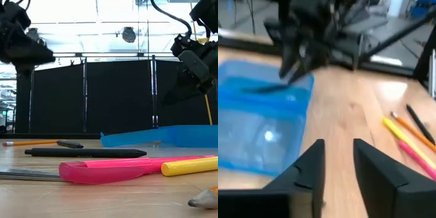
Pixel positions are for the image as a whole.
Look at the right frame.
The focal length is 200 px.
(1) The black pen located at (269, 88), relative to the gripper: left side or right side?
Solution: Left
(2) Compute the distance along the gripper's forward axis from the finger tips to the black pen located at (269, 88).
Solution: 343 millimetres
